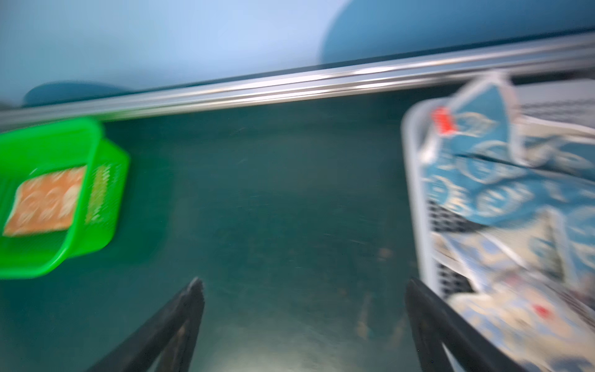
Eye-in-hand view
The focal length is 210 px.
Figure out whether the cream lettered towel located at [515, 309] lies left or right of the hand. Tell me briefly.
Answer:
Hmm, right.
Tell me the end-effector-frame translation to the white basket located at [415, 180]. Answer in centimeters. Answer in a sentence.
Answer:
It's 14.0cm to the right, 3.1cm down and 15.2cm forward.
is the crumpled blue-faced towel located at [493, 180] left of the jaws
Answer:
No
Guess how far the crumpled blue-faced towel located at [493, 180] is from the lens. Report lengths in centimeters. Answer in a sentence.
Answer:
It's about 27.9cm away.
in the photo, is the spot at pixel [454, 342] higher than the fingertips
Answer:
No.
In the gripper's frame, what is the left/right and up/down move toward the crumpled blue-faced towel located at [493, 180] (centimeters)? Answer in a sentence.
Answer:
Shift 26.3cm to the right and 4.8cm down.
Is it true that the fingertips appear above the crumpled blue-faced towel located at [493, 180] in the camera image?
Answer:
No.
